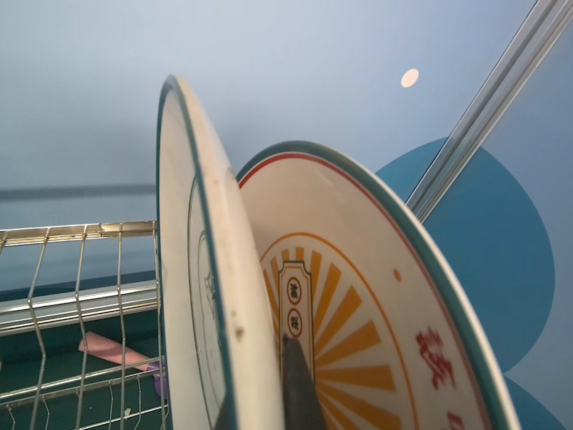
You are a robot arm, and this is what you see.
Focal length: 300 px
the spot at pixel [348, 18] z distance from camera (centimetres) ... 33.0
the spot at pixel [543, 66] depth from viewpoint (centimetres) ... 44.9
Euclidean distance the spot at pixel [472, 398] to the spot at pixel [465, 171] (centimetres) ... 56.7
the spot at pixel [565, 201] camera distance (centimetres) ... 45.2
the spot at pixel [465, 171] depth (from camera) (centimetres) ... 56.0
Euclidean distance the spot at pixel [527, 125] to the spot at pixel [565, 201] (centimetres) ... 11.3
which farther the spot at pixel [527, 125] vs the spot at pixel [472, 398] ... spot at pixel [527, 125]
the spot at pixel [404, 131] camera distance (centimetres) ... 49.8
